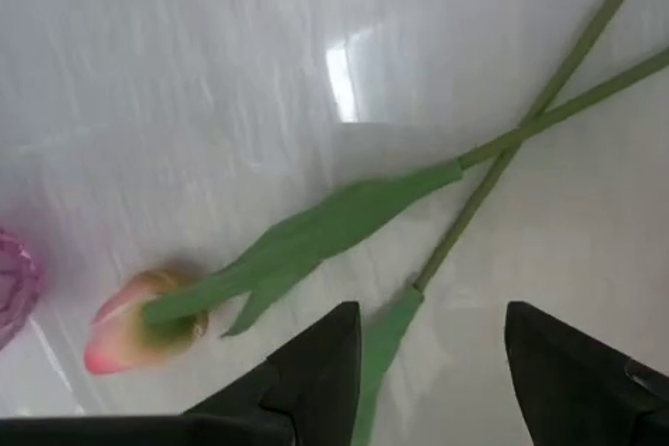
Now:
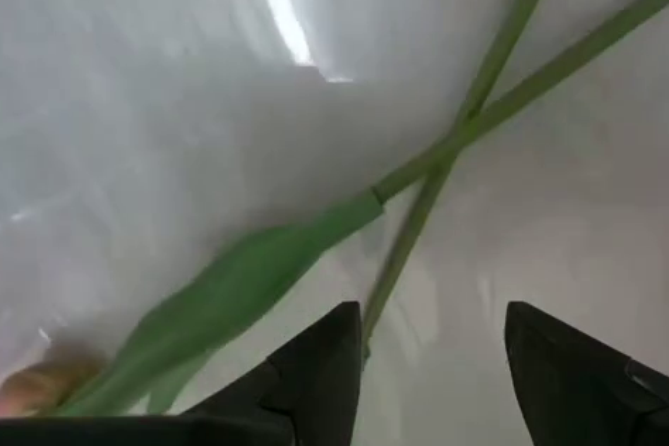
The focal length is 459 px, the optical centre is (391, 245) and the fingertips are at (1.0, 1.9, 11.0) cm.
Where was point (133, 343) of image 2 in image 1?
[252, 250]
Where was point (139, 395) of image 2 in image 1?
[244, 290]
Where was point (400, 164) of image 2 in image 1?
[478, 145]
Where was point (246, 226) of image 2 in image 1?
[352, 175]
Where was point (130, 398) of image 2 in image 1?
[237, 290]
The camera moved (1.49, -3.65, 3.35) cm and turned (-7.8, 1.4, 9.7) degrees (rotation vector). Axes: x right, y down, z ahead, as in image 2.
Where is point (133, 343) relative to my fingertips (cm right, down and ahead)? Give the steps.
In image 1: (252, 250)
Lens distortion: small
With the camera's turn undone = (252, 250) rotated by (7.8, -1.4, -9.7) degrees = (237, 212)
Disparity in y = 212 - 343 = -131 px
Pixels from centre = 212 - 245 = -33 px
Depth = (focal length * move down - pixels from centre * move ahead) / disparity = (459 * (-3.65) - (-33) * 3.35) / (-131) = (-1675.35 - (-110.55)) / (-131) = -1564.8 / (-131) = 11.9 cm
Right of the camera = (x - centre x) * depth / focal length = (133 - 391) * 11.9 / 459 = -6.7 cm
Down from the camera = (y - centre y) * depth / focal length = (343 - 245) * 11.9 / 459 = 2.5 cm
Offset = (right, down, depth) - fingertips = (-6.7, 2.5, 11.9) - (1.0, 1.9, 11.0) = (-7.7, 0.6, 0.9) cm
Between the fingers? no
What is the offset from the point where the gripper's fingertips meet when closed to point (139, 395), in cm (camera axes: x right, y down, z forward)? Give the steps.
In image 1: (244, 290)
Lens distortion: small
With the camera's turn undone = (244, 290) rotated by (7.8, -1.4, -9.7) degrees = (237, 253)
Disparity in y = 253 - 395 = -142 px
Pixels from centre = 253 - 245 = 8 px
Depth = (focal length * move down - pixels from centre * move ahead) / disparity = (459 * (-3.65) - 8 * 3.35) / (-142) = (-1675.35 - 26.8) / (-142) = -1702.15 / (-142) = 12.0 cm
Right of the camera = (x - centre x) * depth / focal length = (139 - 391) * 12.0 / 459 = -6.6 cm
Down from the camera = (y - centre y) * depth / focal length = (395 - 245) * 12.0 / 459 = 3.9 cm
Offset = (right, down, depth) - fingertips = (-6.6, 3.9, 12.0) - (1.0, 1.9, 11.0) = (-7.6, 2.0, 1.0) cm
Between the fingers? no
